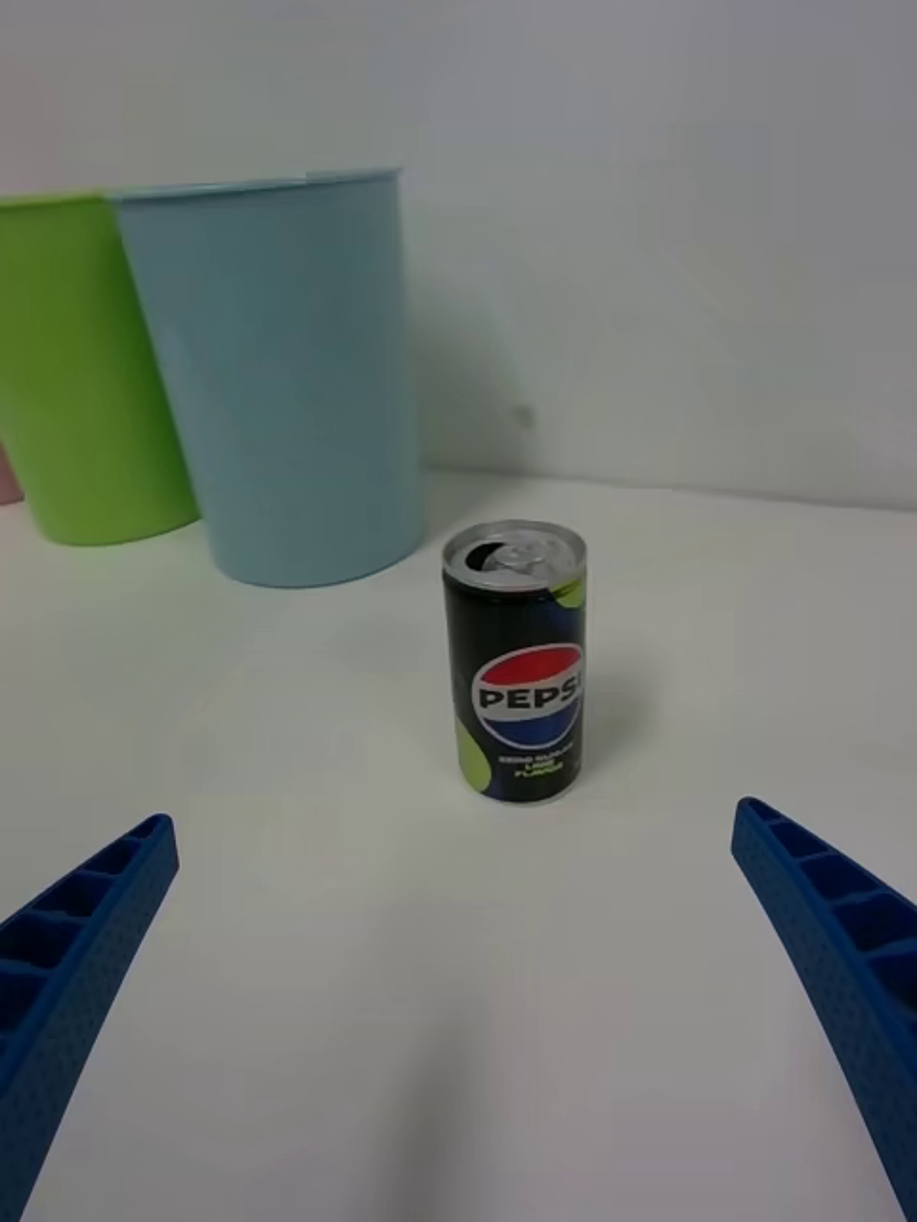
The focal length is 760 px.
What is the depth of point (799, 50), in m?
0.404
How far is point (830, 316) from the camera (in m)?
0.462
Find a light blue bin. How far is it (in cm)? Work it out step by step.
Position in the image: (281, 350)
Endpoints: (254, 183), (287, 585)
Size in the image = sqrt((287 - 254)**2 + (585 - 183)**2) = 403 px
Actual size ~ 21.6 cm
Depth = focal length * actual size / size in the image = 760 * 21.6 / 403 = 40.7 cm
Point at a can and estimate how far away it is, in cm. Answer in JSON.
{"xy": [514, 613], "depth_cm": 24.9}
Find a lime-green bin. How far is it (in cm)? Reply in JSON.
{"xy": [85, 413], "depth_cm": 49.4}
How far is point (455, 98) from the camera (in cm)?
47.9
